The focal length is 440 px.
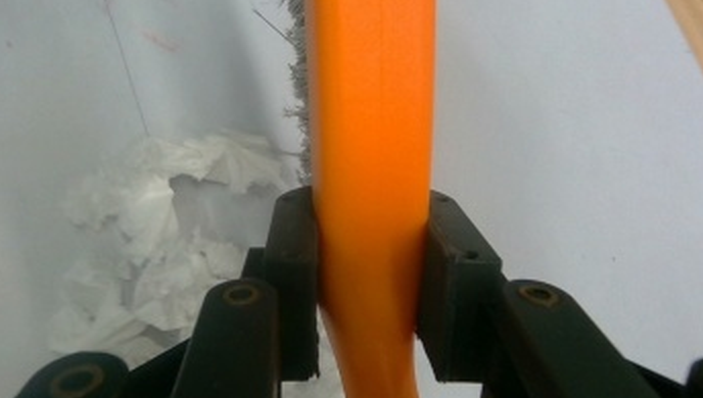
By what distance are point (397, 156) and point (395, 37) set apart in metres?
0.02

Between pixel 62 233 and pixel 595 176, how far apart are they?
0.879 ft

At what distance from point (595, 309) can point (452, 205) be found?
17.2cm

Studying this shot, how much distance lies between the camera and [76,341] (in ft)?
0.61

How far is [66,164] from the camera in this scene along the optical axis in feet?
0.66

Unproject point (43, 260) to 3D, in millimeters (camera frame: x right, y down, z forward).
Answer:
(-140, 28, 191)

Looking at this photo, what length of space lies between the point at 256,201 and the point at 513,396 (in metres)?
0.16

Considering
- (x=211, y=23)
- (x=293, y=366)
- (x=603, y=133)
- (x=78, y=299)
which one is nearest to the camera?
(x=293, y=366)

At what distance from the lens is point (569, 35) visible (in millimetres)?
258

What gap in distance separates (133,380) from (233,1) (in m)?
0.22

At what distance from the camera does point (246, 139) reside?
0.22m

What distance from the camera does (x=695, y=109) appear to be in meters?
0.26

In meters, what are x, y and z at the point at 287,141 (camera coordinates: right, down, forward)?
(-0.032, -0.029, 0.220)

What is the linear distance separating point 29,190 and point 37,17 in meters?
0.09

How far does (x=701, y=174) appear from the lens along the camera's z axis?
0.834 feet

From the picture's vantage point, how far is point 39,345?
0.604 ft

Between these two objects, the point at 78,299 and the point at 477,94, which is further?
the point at 477,94

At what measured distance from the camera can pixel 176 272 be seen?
193 millimetres

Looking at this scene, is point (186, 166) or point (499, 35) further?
point (499, 35)

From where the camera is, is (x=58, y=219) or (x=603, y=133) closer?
(x=58, y=219)

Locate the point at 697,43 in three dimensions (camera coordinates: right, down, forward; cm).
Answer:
(21.5, -9.7, 29.0)

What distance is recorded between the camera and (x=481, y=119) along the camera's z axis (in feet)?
0.78

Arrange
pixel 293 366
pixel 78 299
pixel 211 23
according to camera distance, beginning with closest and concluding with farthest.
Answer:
pixel 293 366 → pixel 78 299 → pixel 211 23
